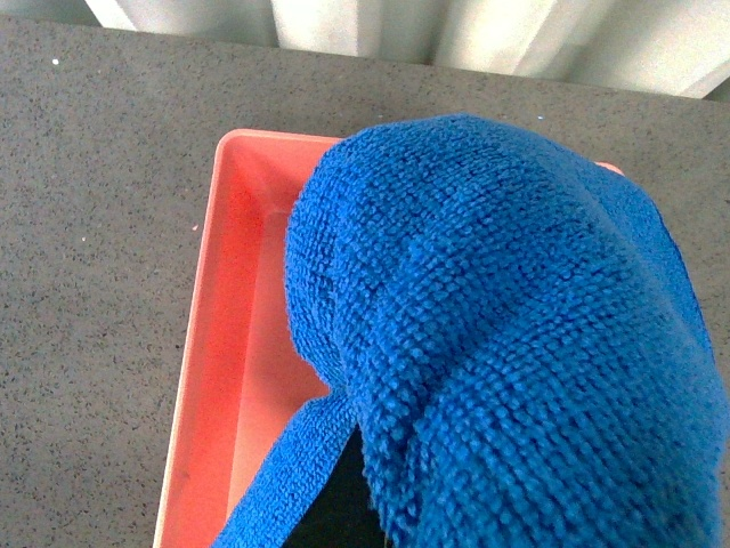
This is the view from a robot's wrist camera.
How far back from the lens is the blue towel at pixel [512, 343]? 2.6 in
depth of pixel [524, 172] 3.3 in
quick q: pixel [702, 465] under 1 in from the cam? No
